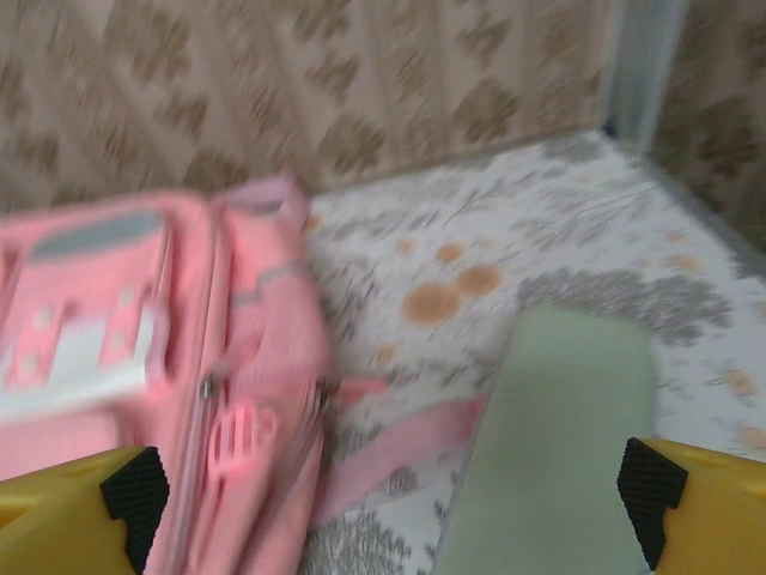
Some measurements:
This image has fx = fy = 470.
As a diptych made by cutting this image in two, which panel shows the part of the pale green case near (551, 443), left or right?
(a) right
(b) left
a
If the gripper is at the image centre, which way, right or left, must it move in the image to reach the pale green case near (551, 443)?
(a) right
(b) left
a
